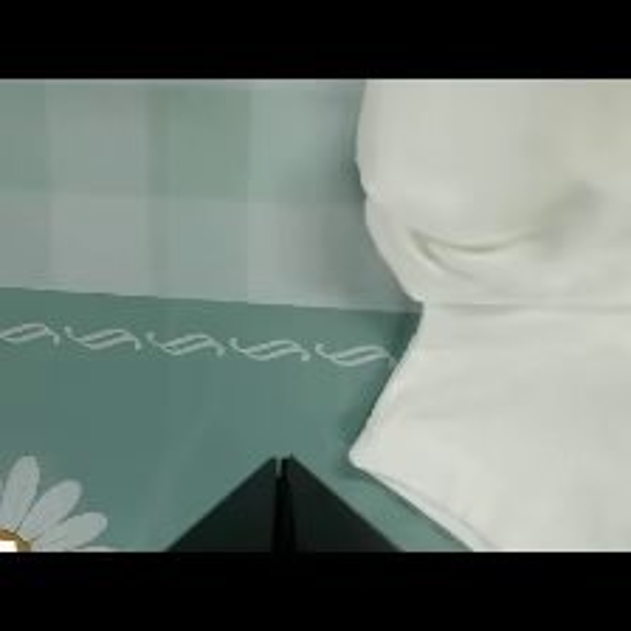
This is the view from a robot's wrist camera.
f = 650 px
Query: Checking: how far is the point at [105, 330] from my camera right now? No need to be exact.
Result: 28 centimetres
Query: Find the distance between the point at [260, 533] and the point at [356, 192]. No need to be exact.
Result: 16 centimetres
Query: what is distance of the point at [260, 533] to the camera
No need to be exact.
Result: 14 centimetres
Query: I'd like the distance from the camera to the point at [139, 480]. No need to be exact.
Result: 30 centimetres
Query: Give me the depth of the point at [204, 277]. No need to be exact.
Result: 27 centimetres
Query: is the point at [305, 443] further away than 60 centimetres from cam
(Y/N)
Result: N
